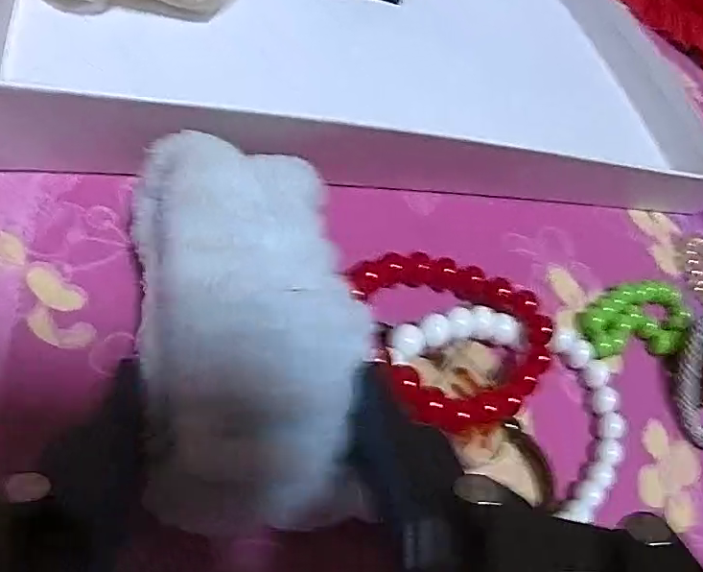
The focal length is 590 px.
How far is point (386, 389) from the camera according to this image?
4.21 inches

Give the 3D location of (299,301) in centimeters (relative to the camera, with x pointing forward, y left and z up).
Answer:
(10.7, 0.9, -0.3)

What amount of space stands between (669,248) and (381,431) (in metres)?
0.22

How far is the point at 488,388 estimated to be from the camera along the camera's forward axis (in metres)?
0.16

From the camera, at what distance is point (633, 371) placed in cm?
20.4

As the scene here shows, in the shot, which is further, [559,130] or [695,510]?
[559,130]

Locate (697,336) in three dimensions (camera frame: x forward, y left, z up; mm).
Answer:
(208, -141, -22)

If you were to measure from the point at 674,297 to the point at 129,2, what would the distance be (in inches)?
9.75

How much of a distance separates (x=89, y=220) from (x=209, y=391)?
0.07m

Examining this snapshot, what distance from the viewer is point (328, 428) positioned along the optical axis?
10.4 cm

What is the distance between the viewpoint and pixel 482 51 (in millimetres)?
265

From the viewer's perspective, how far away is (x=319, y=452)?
104 millimetres

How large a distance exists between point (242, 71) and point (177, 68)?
0.87 inches

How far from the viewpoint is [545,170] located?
198 millimetres

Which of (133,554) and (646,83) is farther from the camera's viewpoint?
(646,83)

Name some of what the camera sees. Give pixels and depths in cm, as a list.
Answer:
- white box [302,133]: 15.0 cm

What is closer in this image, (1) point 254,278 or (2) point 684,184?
(1) point 254,278

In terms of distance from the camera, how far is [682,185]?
9.66 inches
